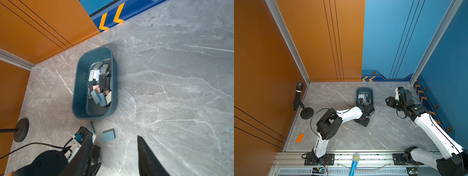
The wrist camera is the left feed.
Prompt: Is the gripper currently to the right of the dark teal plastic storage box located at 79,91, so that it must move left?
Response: yes

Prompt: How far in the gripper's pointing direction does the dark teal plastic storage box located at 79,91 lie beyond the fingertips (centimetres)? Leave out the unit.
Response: 27.6

